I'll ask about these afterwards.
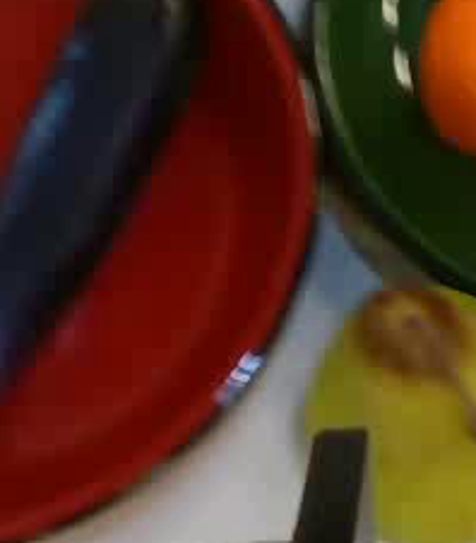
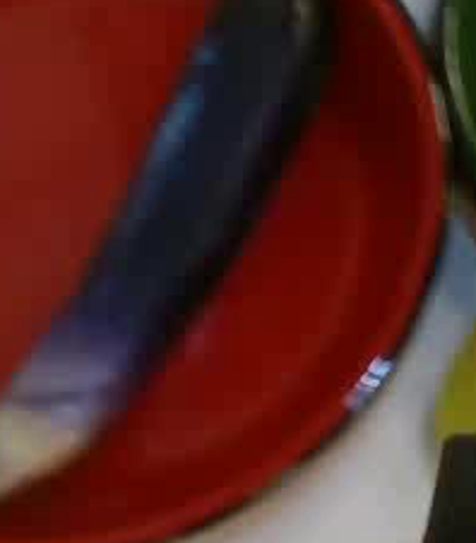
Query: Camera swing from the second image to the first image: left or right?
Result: right
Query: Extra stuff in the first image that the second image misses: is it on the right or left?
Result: right
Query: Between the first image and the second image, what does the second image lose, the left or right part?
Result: right
